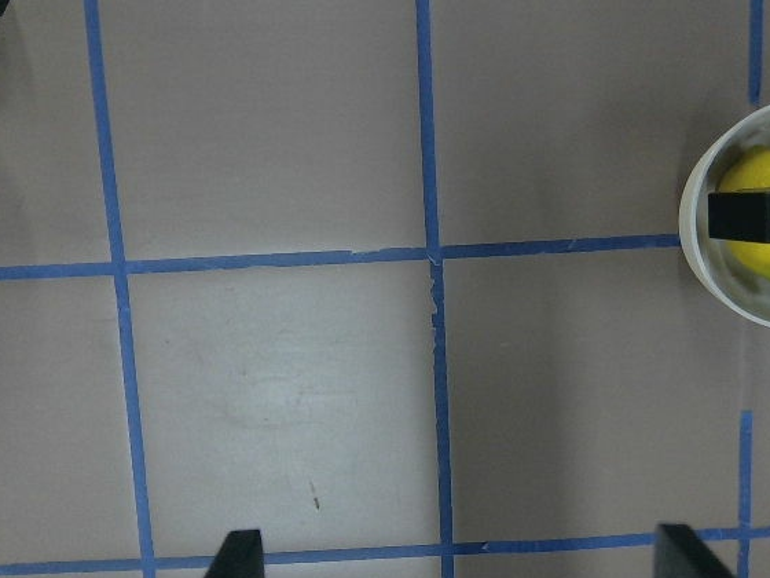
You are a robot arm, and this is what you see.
Test item: indicate whether the lemon is located left or right of the gripper.
[a] right
[b] left
Answer:
[a] right
How far in front of the end effector tip, along its axis, is the lemon?
[a] 13.3 cm
[b] 42.0 cm
[c] 19.5 cm
[d] 28.6 cm
Answer:
[d] 28.6 cm
